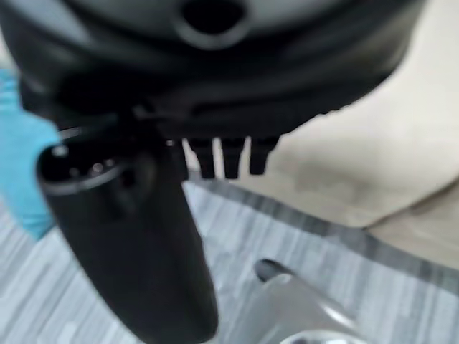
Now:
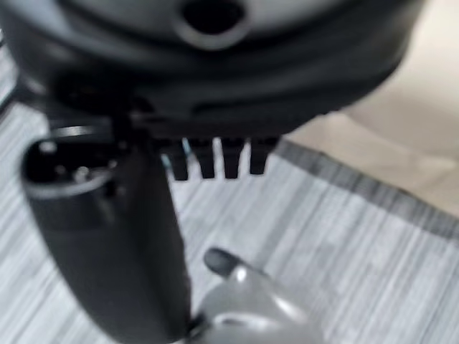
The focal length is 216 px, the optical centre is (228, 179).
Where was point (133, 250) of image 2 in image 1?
on the gripper
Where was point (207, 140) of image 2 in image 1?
on the gripper
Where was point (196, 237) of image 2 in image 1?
hidden
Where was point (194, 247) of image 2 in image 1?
hidden
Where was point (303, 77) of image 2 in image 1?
on the gripper
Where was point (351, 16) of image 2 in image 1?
on the gripper
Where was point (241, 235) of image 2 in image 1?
hidden
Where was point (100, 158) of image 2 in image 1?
on the gripper
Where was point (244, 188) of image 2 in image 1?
hidden
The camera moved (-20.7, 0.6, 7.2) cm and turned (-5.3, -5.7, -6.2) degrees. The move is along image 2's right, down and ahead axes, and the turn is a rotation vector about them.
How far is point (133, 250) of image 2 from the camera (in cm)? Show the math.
Same point in image 1: it moves with the camera, so can't triangulate
Estimated depth ≈ 6.0 cm
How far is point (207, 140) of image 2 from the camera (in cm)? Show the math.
Same point in image 1: it moves with the camera, so can't triangulate
Estimated depth ≈ 10.2 cm
